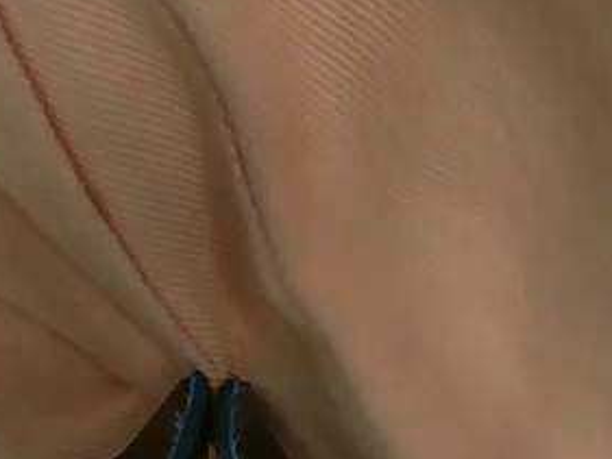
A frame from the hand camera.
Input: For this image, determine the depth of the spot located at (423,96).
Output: In this image, the depth of the spot located at (423,96) is roughly 12.2 centimetres.
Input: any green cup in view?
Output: No, no green cup visible.
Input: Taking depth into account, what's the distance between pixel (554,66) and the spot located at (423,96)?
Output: The 3D distance between pixel (554,66) and the spot located at (423,96) comes to 1.8 centimetres.
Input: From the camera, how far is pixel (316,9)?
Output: Looking through the camera, pixel (316,9) is about 11.5 centimetres away.
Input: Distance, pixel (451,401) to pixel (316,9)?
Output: distance from pixel (451,401) to pixel (316,9) is roughly 6.5 centimetres
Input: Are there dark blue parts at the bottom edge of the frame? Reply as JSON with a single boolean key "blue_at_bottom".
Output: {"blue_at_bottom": true}
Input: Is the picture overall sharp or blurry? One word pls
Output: Blurry
